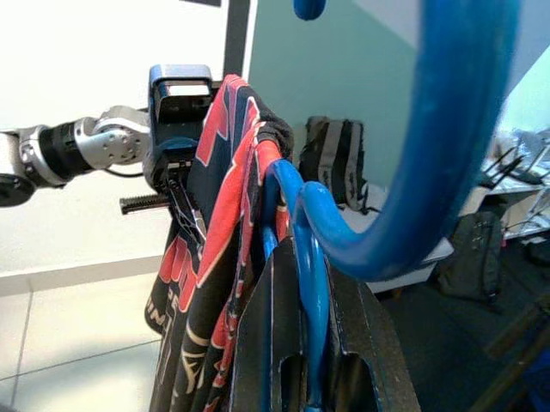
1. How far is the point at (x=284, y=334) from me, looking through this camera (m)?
I'd say 0.066 m.
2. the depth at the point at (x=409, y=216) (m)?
The point at (x=409, y=216) sits about 0.071 m away.
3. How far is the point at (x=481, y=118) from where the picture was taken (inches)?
Looks like 2.7 in.
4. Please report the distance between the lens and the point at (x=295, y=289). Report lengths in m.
Estimated at 0.074 m.
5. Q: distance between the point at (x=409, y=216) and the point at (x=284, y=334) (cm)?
Around 3.4 cm.
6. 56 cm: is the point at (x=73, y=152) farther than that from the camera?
Nope.
